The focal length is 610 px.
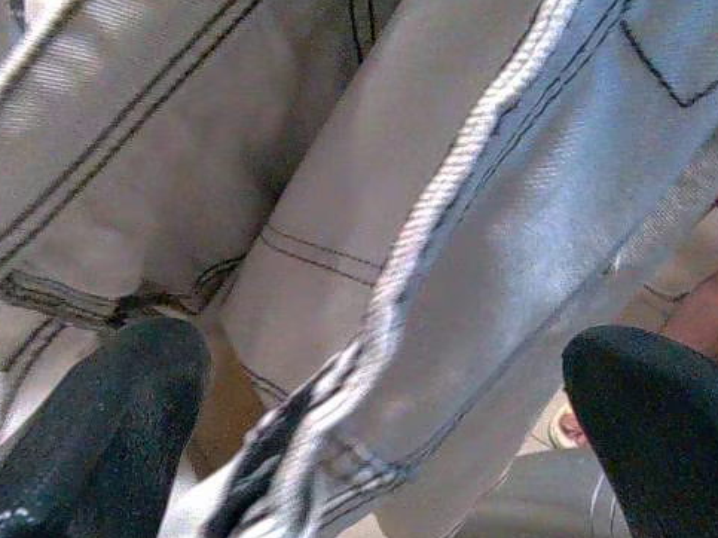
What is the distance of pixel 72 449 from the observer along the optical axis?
0.062 m

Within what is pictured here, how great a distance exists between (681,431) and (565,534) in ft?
1.207

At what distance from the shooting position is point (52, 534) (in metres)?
0.054

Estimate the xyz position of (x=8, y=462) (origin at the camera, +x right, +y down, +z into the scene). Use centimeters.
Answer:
(-3.8, 2.1, 6.3)

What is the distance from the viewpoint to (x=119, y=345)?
0.277ft

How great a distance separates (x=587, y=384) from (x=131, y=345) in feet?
0.235

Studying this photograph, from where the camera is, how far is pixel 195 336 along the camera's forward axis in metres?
0.101

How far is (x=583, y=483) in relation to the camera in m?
0.392

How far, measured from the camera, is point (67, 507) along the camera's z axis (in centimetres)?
5.6

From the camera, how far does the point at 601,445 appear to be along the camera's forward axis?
96 mm

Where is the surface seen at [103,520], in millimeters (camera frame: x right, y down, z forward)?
(-27, 26, 61)

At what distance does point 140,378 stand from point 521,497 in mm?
416

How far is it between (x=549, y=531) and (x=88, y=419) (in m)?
0.411

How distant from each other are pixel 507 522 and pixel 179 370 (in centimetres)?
42.0

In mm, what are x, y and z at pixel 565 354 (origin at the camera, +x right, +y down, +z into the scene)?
(36, 15, 106)

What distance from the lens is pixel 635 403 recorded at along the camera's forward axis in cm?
8.7

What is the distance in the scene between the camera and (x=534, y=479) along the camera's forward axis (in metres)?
0.430
